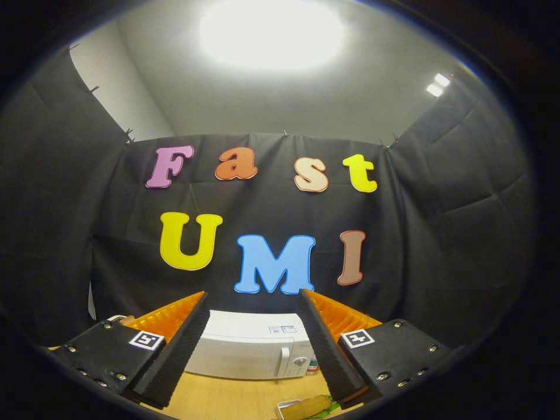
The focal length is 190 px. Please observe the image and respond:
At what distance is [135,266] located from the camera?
26.75 inches

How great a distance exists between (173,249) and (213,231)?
21.4cm

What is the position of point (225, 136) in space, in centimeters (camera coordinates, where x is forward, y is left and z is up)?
(107.9, 32.5, 53.0)

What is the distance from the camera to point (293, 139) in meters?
1.109

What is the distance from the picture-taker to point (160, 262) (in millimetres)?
711

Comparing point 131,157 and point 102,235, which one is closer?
point 102,235

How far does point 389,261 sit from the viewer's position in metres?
0.829

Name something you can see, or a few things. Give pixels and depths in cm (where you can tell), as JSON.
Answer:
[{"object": "tray", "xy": [289, 403]}, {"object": "table", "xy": [230, 399]}, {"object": "cloth wall", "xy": [49, 244]}, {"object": "whole microwave", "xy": [251, 352], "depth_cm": 38.9}]

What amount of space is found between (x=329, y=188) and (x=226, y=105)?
73.97 inches

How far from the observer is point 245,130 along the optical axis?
2363 millimetres

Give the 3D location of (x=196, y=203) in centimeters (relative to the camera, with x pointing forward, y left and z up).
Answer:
(85.7, 40.0, 4.0)

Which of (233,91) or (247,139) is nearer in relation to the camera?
(247,139)

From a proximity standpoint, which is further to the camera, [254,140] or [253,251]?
[254,140]

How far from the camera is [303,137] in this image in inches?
44.31

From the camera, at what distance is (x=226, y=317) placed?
59.4cm

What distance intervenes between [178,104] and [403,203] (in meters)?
2.596

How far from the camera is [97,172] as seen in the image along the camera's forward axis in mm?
699

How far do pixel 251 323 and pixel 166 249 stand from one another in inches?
20.67
